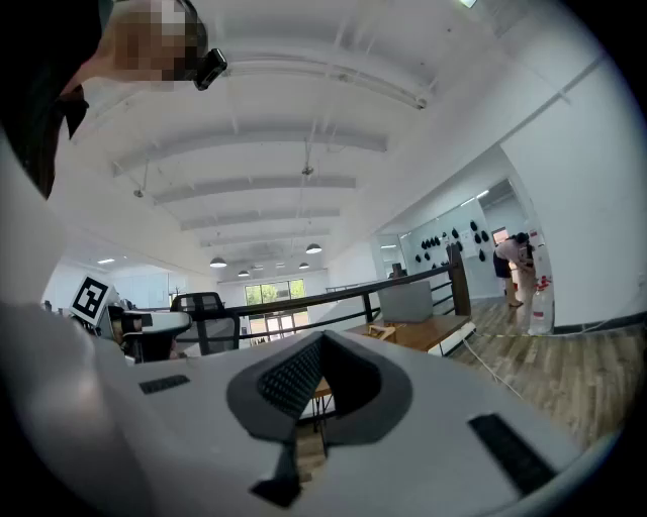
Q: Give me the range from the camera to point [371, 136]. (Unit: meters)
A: About 2.46m.
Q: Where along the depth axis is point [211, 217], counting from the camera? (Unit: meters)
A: About 4.16m.
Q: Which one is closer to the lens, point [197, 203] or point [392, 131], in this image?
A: Point [392, 131].
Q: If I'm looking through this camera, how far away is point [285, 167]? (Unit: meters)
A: About 3.07m.
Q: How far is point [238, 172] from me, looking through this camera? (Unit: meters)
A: About 2.87m.
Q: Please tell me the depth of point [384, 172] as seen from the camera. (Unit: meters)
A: About 2.88m.
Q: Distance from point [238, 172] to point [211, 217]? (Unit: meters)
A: About 2.21m.
